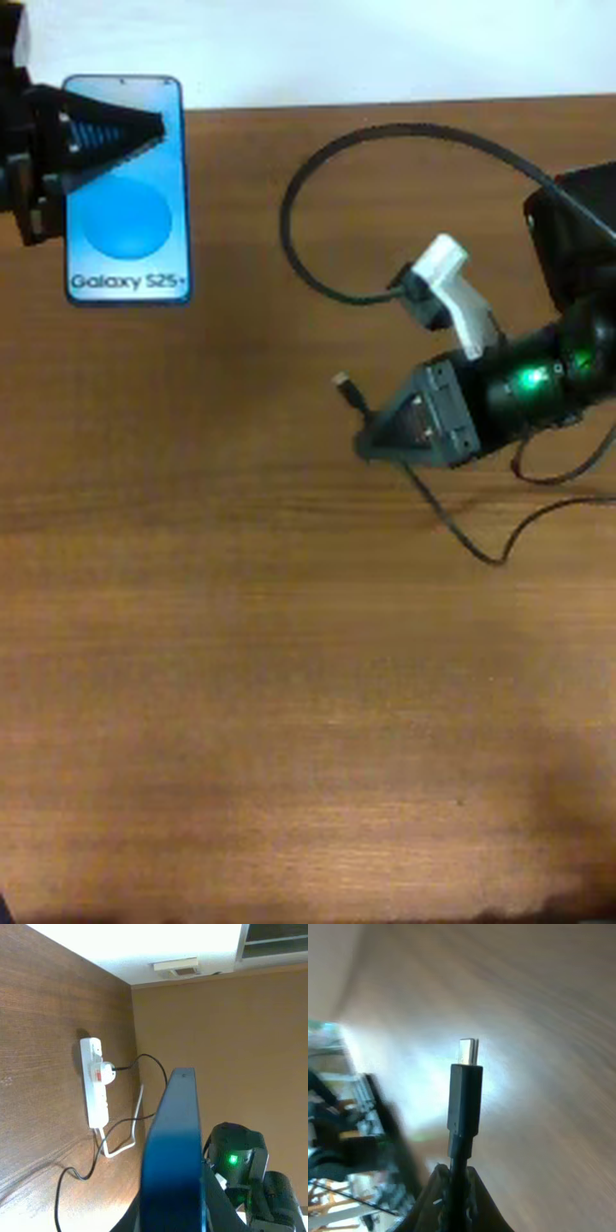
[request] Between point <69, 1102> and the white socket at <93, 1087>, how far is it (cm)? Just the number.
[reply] 7.4
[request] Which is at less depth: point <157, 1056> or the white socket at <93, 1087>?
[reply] white socket at <93, 1087>
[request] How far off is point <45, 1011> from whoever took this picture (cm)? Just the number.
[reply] 52.5
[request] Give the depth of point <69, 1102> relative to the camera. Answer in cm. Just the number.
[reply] 58.0
